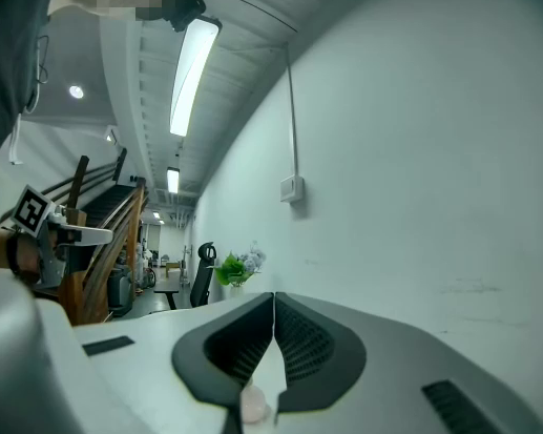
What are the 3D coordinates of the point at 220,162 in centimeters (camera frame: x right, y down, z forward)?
(-68.9, -72.8, 202.2)

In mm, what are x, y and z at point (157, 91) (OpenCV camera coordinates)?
(-1248, -1348, 1251)

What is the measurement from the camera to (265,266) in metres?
0.740

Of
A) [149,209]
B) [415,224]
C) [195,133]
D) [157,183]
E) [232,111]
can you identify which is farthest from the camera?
[149,209]

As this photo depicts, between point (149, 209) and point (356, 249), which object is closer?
point (356, 249)

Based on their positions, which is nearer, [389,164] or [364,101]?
[389,164]

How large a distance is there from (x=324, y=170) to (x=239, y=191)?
2.565ft

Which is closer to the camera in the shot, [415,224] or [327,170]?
[415,224]

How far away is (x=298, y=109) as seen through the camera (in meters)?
0.652

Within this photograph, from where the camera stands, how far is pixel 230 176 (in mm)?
1444

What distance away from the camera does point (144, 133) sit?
6.094 ft

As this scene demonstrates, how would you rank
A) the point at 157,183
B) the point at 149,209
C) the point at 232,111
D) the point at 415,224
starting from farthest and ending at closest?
the point at 149,209, the point at 157,183, the point at 232,111, the point at 415,224

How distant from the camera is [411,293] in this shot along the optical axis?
0.241 meters

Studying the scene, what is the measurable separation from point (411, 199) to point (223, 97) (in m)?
1.852

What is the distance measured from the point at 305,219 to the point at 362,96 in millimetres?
446

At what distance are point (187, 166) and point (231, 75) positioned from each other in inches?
85.09

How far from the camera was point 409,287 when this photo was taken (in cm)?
24.7

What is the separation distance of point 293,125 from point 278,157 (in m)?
0.163

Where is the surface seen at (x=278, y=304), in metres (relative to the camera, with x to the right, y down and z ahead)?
(0.004, 0.058, 0.097)

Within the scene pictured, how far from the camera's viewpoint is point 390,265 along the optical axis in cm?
29.2

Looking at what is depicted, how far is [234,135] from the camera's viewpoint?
1.574 m

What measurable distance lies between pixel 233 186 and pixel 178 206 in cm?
356.2

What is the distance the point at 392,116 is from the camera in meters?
0.303
